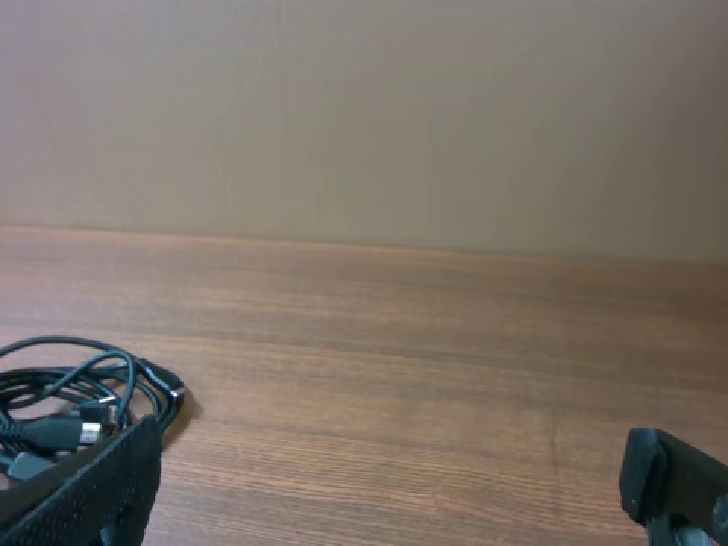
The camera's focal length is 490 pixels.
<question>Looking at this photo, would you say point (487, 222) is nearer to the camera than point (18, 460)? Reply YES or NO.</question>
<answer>NO</answer>
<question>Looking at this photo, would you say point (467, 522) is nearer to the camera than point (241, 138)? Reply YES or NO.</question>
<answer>YES</answer>
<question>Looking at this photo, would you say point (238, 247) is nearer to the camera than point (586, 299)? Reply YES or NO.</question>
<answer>NO</answer>
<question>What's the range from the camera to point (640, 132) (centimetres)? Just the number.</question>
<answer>51.8</answer>
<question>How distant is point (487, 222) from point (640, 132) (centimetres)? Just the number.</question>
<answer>19.5</answer>
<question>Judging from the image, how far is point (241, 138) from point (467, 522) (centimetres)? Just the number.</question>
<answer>50.1</answer>
